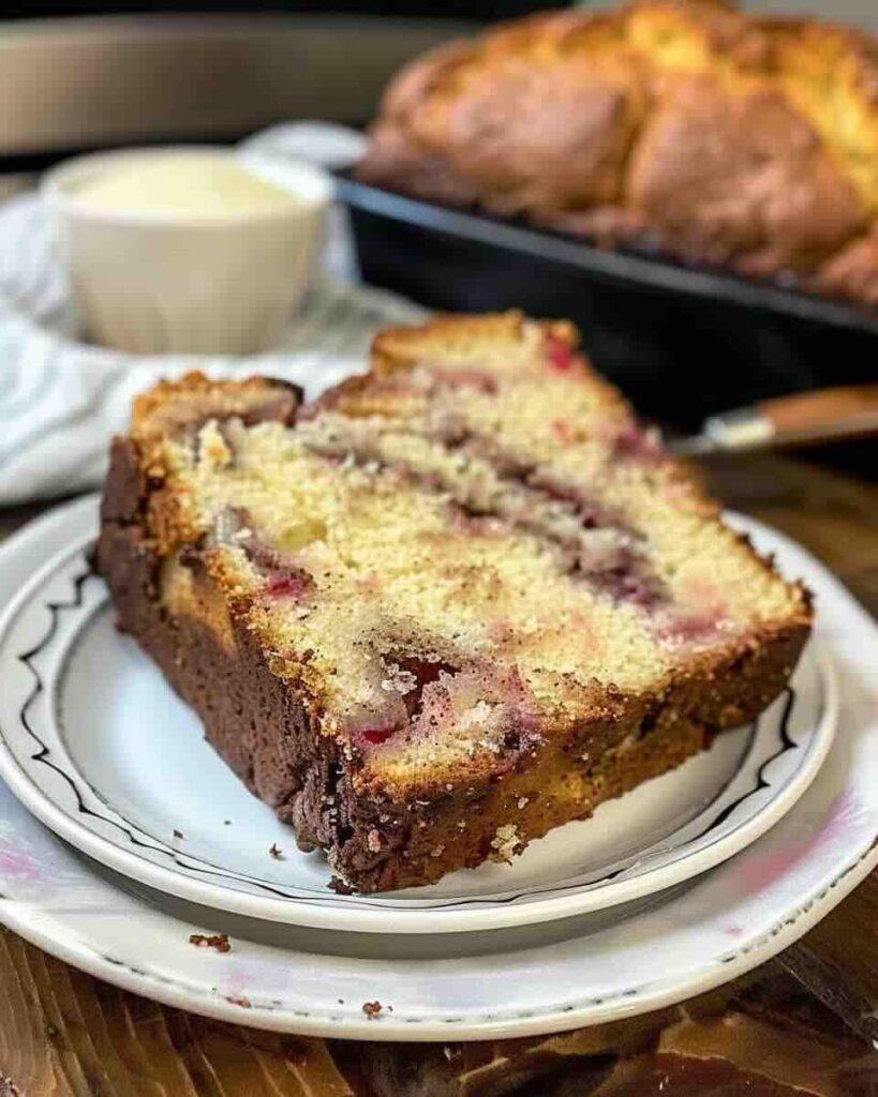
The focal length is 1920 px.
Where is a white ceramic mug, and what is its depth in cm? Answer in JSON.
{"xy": [188, 260], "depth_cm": 56.8}
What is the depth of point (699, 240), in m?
0.55
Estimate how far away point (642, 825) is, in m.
0.36
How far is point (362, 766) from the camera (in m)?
0.33
